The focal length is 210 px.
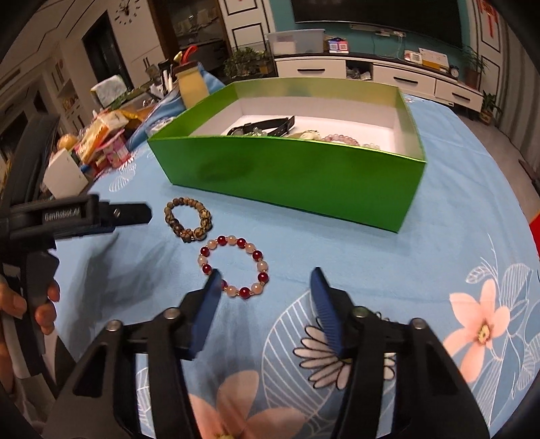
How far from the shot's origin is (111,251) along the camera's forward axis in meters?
0.202

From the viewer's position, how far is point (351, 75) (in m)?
1.356

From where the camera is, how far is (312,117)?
0.305m

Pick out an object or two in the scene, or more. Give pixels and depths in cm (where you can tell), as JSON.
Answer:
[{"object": "yellow bottle", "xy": [190, 82], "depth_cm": 39.2}, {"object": "green box", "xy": [297, 168], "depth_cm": 15.0}, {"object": "black watch", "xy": [263, 125], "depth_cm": 27.7}, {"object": "TV cabinet", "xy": [377, 74], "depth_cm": 122.6}, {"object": "red-and-white bead bracelet", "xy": [233, 266]}, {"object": "brown bead bracelet", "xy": [187, 218]}]

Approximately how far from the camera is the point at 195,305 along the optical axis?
0.273ft

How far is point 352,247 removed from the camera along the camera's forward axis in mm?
155

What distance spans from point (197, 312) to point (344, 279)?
0.346 feet

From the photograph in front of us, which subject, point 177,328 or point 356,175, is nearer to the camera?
point 177,328

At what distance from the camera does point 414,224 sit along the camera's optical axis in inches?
6.05

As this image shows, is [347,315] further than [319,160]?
No

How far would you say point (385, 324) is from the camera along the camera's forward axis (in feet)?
0.222

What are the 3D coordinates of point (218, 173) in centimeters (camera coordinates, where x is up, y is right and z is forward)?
(4.5, -4.7, 19.6)

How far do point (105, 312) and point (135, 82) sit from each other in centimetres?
335.7

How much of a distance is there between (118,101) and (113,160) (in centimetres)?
36.4

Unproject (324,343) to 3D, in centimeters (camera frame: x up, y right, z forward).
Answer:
(-8.0, 3.7, 11.4)

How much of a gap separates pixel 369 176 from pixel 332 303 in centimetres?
8.9

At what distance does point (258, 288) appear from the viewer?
144mm

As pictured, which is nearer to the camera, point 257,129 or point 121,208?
point 121,208
